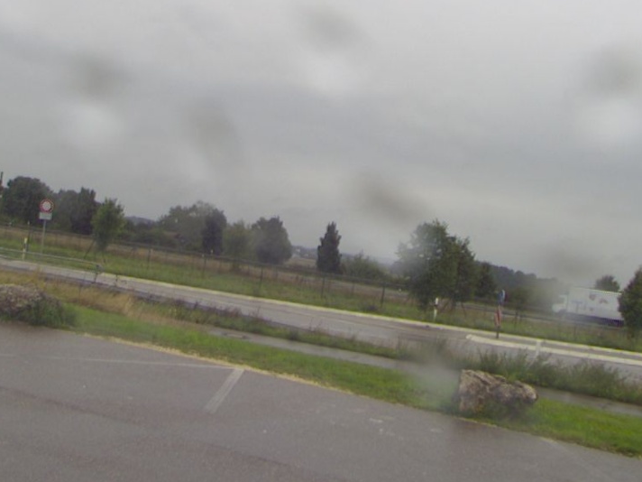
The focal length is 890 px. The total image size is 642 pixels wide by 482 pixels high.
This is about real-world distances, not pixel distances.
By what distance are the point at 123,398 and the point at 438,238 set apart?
38714 millimetres

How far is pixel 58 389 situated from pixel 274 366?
13.1 ft

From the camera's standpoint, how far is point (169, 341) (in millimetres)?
12423

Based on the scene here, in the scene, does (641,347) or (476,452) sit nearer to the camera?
(476,452)

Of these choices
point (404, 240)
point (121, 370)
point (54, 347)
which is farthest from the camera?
point (404, 240)

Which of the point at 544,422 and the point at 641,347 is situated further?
the point at 641,347

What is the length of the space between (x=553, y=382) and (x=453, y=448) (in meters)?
15.9

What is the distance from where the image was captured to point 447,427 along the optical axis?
9.08 metres

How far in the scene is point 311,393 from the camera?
9.78 metres

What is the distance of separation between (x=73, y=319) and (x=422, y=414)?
5.69 m

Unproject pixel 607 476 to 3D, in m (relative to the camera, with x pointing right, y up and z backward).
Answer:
(2.43, -1.95, -7.86)

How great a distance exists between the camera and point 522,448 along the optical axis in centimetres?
844

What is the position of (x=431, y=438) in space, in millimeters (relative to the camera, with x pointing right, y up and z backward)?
(1002, -1755, -8305)

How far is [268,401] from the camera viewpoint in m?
8.84

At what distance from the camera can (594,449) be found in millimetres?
8963

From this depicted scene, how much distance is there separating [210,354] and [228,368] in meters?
1.09

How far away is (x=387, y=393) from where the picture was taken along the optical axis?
1052 centimetres

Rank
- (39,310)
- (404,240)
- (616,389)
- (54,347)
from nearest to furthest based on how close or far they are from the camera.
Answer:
1. (54,347)
2. (39,310)
3. (616,389)
4. (404,240)

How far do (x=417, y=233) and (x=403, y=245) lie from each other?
3.28 ft

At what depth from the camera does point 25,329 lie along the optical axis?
38.9 feet

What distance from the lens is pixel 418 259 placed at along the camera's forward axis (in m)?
45.7

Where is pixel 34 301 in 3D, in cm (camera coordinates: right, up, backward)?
(-401, -82, -1212)

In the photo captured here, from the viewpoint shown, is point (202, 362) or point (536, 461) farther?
point (202, 362)
